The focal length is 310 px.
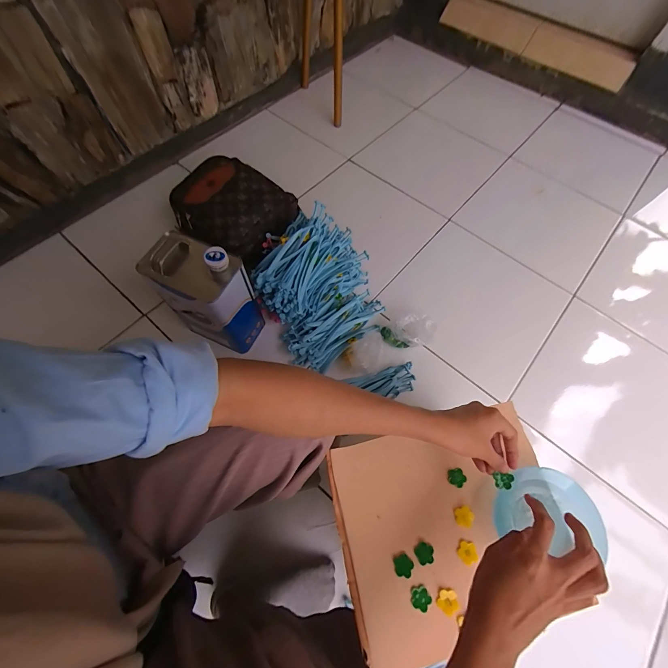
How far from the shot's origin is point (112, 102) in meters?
0.788

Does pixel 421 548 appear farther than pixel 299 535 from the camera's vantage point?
No

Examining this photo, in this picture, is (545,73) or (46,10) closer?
(46,10)

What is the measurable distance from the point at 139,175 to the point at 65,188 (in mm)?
185

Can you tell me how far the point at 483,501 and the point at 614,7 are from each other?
1.550 meters

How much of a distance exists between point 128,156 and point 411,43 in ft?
3.980

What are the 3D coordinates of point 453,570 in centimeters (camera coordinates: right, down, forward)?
(14.2, 28.1, 36.8)

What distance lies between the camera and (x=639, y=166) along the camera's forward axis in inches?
39.24

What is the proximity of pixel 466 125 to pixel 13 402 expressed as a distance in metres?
1.490

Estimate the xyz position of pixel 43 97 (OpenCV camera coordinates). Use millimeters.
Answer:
(-644, -525, 686)

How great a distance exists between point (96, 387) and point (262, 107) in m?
1.206

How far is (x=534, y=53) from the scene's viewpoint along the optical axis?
44.34 inches

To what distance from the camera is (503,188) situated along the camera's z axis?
0.966 m

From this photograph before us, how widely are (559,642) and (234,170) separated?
1.174 meters

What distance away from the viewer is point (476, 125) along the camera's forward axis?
1183 millimetres

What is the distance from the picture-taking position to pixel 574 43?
3.561 ft

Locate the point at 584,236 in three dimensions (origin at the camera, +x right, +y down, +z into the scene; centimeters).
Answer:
(77.7, -30.3, 95.9)

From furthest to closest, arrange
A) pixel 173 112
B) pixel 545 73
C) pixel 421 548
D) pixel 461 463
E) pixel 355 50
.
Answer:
pixel 355 50, pixel 545 73, pixel 173 112, pixel 461 463, pixel 421 548

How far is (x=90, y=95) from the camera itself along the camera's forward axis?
0.761 m

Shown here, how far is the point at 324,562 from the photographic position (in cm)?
55.6

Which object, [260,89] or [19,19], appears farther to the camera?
[260,89]

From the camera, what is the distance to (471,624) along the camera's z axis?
0.882ft

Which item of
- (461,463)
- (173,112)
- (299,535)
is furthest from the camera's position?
(173,112)
